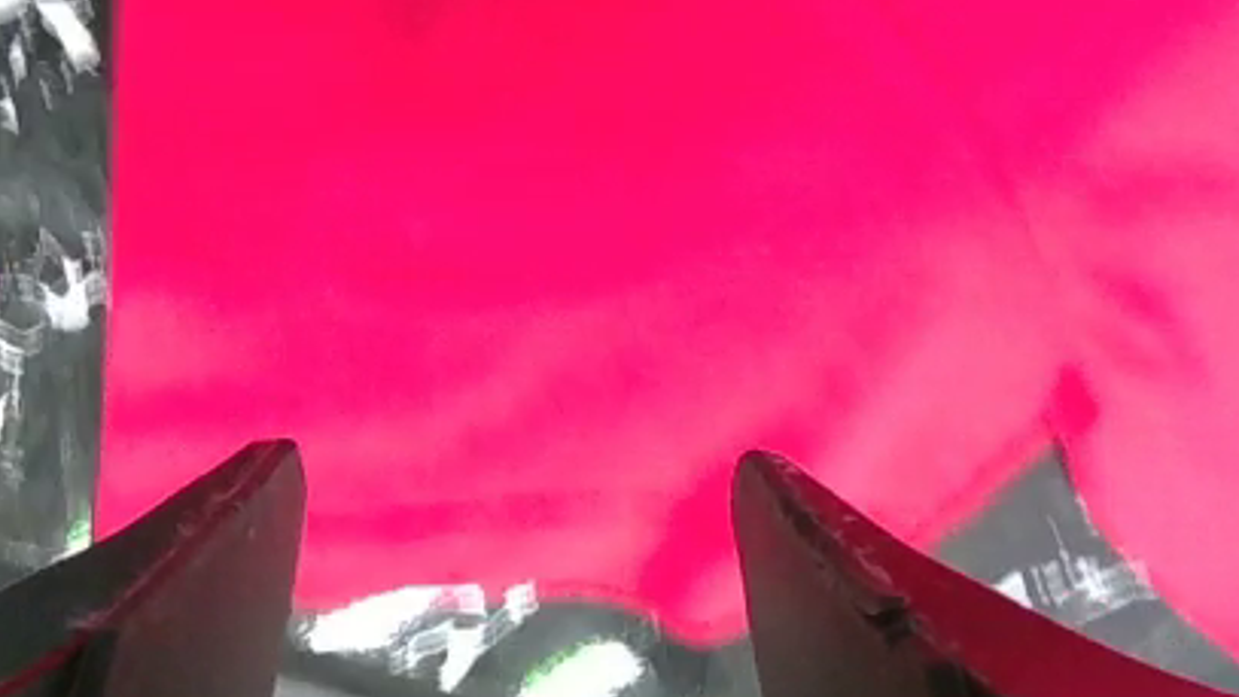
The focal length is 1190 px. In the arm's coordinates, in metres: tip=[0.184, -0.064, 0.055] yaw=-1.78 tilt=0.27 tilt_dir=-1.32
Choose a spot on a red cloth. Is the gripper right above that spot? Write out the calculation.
Red cloth: pixel (881, 28)
Going straight down, the gripper lands at: (458, 274)
Offset right in the image ~ 0.059 m
Offset up in the image ~ 0.035 m
Image right, in the arm's axes = (cos(yaw), sin(yaw)) = (cos(-1.78), sin(-1.78)) = (-0.208, -0.978)
Image up, in the arm's axes = (-sin(yaw), cos(yaw)) = (0.978, -0.208)
Move = offset right * image right + offset up * image up = 0.059 * (-0.208, -0.978) + 0.035 * (0.978, -0.208) = (0.022, -0.065) m
Target = tip + move = (0.184, -0.064) + (0.022, -0.065) = (0.206, -0.129) m
Distance to move = sqrt(0.022**2 + (-0.065)**2) = 0.069 m
Lined up (within 0.02 m)? 0.069 >= 0.02, so no
